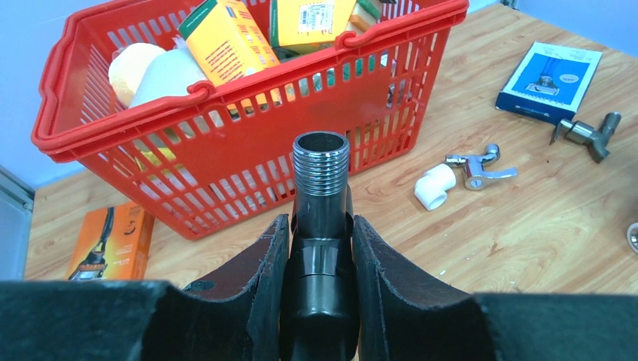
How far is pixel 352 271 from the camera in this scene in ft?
0.387

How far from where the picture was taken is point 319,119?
38.6 centimetres

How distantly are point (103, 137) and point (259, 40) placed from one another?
223 mm

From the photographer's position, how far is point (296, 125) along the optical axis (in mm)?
377

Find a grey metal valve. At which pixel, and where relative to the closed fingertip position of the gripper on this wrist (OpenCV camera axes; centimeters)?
[590, 134], offset (39.5, -9.1, 32.6)

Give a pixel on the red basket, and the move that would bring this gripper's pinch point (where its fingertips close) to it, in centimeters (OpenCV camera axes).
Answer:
(226, 177), offset (-11.8, -2.5, 24.5)

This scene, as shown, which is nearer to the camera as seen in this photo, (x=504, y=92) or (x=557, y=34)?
(x=504, y=92)

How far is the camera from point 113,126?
27.6cm

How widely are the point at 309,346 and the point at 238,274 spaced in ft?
0.135

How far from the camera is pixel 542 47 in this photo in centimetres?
61.4

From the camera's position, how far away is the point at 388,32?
321 millimetres

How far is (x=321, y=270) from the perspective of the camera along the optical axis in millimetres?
113

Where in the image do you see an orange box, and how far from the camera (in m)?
(113, 240), 0.470 m

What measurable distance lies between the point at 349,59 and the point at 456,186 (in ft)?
0.858

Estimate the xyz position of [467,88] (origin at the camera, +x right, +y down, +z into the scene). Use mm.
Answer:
(271, -181, 615)

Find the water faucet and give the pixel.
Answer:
(321, 177)

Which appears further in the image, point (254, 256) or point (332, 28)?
point (332, 28)

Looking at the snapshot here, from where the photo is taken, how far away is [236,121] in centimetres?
34.0

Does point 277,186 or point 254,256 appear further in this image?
point 277,186

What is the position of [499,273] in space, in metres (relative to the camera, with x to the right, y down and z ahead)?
(0.210, 0.108, 0.388)

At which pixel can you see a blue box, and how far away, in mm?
[549,79], 557 mm

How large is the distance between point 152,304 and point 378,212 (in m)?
0.442
